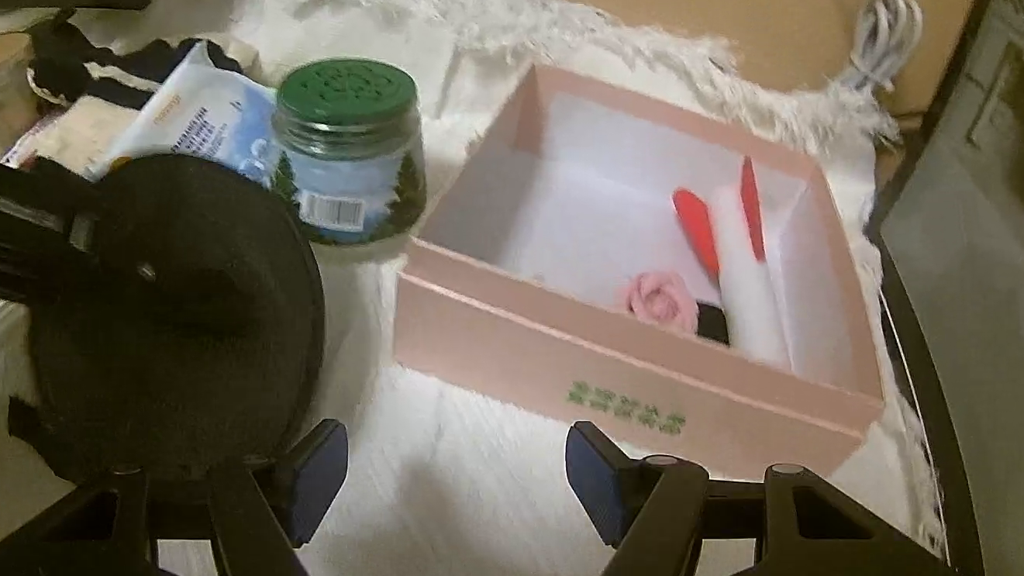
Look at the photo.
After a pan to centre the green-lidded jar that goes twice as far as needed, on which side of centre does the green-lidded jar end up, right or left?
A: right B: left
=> A
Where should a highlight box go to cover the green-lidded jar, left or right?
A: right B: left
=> B
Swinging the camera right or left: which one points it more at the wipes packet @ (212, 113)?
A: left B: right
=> A
